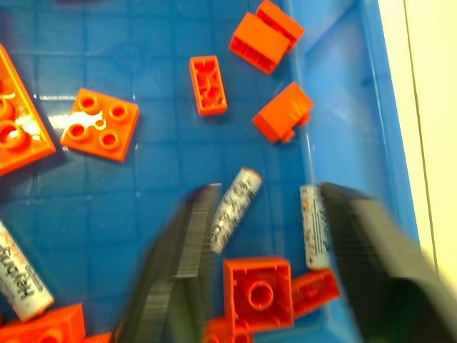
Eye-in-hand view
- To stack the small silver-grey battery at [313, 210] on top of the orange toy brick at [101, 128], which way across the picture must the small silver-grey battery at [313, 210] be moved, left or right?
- Left.
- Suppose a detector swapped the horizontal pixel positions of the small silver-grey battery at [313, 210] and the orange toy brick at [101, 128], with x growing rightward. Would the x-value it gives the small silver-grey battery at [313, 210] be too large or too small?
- Too small.
